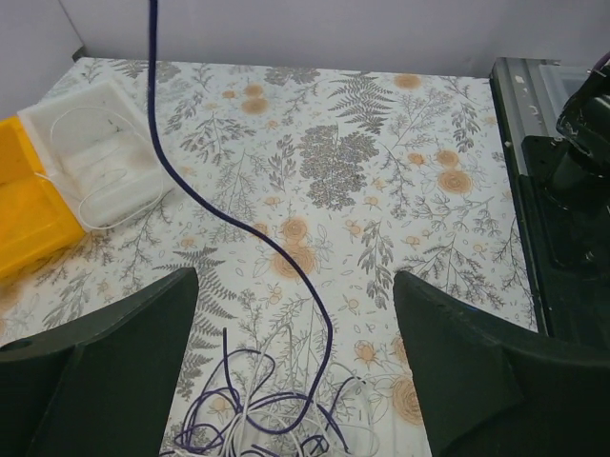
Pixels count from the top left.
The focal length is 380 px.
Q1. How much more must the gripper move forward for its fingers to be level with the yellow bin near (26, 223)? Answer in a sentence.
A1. Ignoring sideways offset, the yellow bin near (26, 223) is ahead of the fingertips along the gripper's pointing direction by 20.7 centimetres.

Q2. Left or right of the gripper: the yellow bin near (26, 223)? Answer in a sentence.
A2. With the gripper as reference, the yellow bin near (26, 223) sits to the left.

